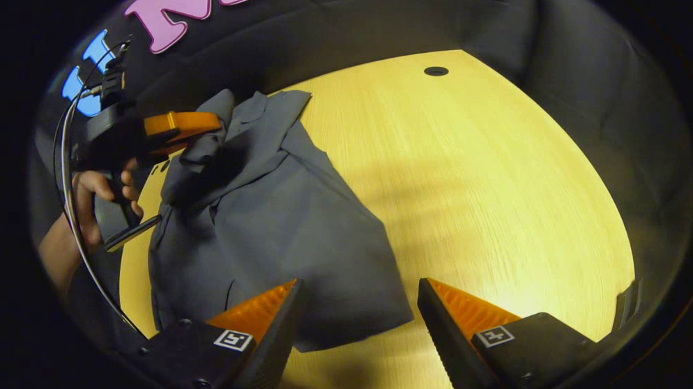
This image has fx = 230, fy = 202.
depth at the spot at column 245, row 245 (millimeters) = 267
camera distance difference the spot at column 300, row 92 vs the spot at column 314, row 265 (millimeters) = 230
the spot at column 362, row 189 camera range (millimeters) = 279
foreground pick, the spot at column 345, row 220 vs the spot at column 256, row 147 = spot at column 345, row 220
lens-to-spot at column 404, row 88 distance (millimeters) = 379
3D dist the spot at column 256, row 147 to the spot at column 404, row 88 (millimeters) = 311
the spot at column 362, row 189–the spot at column 314, row 265 distance (millimeters) = 120
